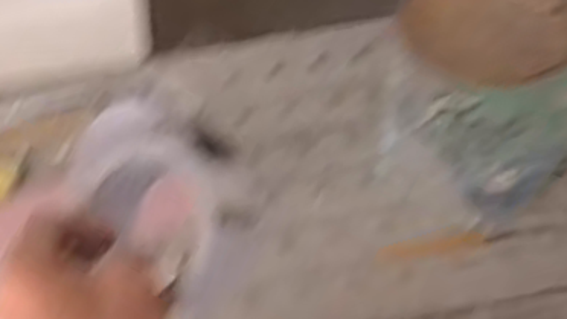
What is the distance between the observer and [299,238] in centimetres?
100.5

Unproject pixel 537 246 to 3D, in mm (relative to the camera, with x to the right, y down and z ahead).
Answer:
(241, 84, 1006)

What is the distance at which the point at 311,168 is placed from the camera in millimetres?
1089

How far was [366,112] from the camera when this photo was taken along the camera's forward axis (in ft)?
3.613

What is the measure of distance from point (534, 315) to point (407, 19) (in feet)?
0.992

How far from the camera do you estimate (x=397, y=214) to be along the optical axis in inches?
40.52

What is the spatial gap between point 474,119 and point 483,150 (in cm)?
5.8

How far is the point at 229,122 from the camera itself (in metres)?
1.110

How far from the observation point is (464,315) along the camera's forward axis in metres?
0.940

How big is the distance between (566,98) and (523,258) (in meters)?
0.175

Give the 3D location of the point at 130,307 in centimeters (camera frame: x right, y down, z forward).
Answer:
(-7.9, 7.6, 51.2)

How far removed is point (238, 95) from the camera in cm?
112.0

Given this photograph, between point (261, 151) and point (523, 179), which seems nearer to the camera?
point (523, 179)

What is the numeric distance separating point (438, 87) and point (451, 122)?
1.33 inches

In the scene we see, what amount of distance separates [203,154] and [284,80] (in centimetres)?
56.8

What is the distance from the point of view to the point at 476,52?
2.934 feet

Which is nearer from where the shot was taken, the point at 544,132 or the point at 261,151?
the point at 544,132

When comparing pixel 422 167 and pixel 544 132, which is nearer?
pixel 544 132

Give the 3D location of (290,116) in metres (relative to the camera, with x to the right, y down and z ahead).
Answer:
(0.006, -0.047, 1.111)

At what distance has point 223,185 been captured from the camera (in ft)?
1.910

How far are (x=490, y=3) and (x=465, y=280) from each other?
0.842 ft
